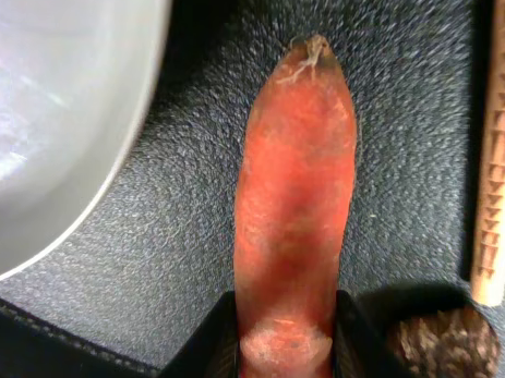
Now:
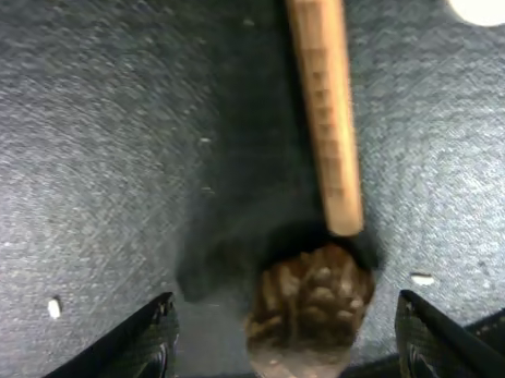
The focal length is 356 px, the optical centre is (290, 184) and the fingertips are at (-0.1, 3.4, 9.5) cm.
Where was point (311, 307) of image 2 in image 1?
[449, 364]
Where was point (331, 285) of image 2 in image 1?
[468, 347]
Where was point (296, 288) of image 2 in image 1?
[433, 343]
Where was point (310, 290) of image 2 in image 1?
[448, 349]
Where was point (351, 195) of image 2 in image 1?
[499, 275]
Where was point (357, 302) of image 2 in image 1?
[490, 364]
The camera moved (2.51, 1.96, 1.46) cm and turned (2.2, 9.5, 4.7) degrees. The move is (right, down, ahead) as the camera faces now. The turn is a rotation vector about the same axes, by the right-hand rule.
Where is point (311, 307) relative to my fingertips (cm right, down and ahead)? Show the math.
In image 1: (449, 364)
Lens distortion: small
Without the rotation = (449, 364) rotated by (-2.2, -9.5, -4.7) degrees = (399, 359)
Shift in x = 399 - 311 = 88 px
Pixels from centre = 399 - 290 = 109 px
Depth = (focal length × move right - pixels from centre × move ahead) / shift = (356 × 2.51 - 109 × 1.46) / 88 = (893.56 - 159.14) / 88 = 734.42 / 88 = 8.3 cm
Right of the camera = (x - centre x) × depth / focal length = (311 - 290) × 8.3 / 356 = 0.5 cm
Down from the camera = (y - centre y) × depth / focal length = (307 - 184) × 8.3 / 356 = 2.9 cm
From the fingertips = (right, down, depth) - fingertips = (0.5, 2.9, 8.3) - (-0.1, 3.4, 9.5) = (0.6, -0.5, -1.2) cm
Is that point where the fingertips would close? yes
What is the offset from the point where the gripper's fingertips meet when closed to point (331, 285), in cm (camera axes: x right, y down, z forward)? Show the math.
In image 1: (468, 347)
Lens distortion: small
Without the rotation = (468, 347) rotated by (-2.2, -9.5, -4.7) degrees = (414, 340)
Shift in x = 414 - 331 = 83 px
Pixels from centre = 414 - 290 = 124 px
Depth = (focal length × move right - pixels from centre × move ahead) / shift = (356 × 2.51 - 124 × 1.46) / 83 = (893.56 - 181.04) / 83 = 712.52 / 83 = 8.6 cm
Right of the camera = (x - centre x) × depth / focal length = (331 - 290) × 8.6 / 356 = 1.0 cm
Down from the camera = (y - centre y) × depth / focal length = (285 - 184) × 8.6 / 356 = 2.4 cm
From the fingertips = (right, down, depth) - fingertips = (1.0, 2.4, 8.6) - (-0.1, 3.4, 9.5) = (1.1, -1.0, -0.9) cm
Is that point where the fingertips would close? maybe
